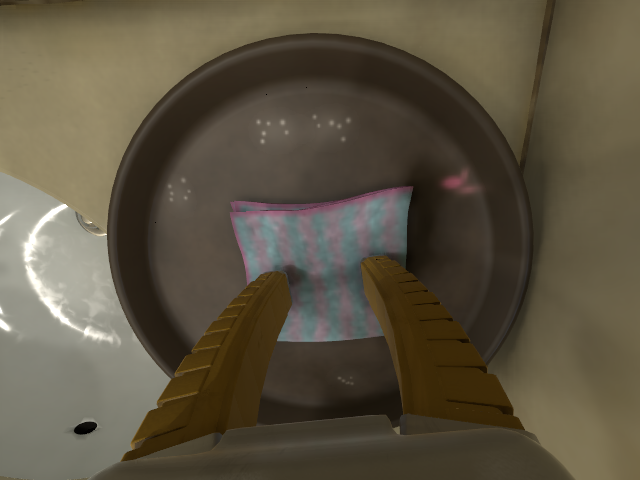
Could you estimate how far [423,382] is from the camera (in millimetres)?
60

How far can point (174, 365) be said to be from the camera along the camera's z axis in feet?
0.646

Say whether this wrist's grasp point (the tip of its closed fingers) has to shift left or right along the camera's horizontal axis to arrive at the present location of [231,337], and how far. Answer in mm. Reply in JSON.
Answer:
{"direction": "left", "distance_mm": 41}

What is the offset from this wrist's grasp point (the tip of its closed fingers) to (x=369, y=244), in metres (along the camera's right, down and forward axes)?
(0.034, -0.028, 0.008)

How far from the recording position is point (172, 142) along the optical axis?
0.163m

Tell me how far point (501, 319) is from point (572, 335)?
4.0 centimetres

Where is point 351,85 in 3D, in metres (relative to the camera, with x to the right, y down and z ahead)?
(0.021, -0.105, 0.154)

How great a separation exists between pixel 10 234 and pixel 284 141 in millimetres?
527

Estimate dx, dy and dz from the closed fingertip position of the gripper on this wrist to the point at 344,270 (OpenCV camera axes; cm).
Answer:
(1.5, -0.7, 1.4)

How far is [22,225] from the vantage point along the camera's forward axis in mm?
372

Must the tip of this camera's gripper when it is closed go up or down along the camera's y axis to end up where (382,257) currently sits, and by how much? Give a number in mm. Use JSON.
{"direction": "up", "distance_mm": 20}

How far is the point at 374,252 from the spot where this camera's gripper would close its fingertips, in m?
0.045

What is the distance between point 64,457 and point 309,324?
1.474 ft

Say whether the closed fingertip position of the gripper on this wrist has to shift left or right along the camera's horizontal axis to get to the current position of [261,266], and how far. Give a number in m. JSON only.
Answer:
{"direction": "left", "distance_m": 0.050}

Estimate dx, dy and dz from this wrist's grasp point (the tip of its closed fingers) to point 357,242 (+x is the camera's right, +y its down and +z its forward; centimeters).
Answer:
(2.5, -3.0, 0.9)

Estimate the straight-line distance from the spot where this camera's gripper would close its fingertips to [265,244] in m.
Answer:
0.055

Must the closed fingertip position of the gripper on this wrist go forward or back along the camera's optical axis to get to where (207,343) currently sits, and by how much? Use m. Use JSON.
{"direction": "back", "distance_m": 0.073}

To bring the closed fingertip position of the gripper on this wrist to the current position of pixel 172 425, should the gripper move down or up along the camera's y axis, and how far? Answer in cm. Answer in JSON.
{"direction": "down", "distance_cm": 1.7}

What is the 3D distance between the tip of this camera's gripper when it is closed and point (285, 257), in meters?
0.039

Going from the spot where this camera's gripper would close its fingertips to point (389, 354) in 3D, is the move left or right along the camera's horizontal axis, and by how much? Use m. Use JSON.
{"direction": "right", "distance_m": 0.059}
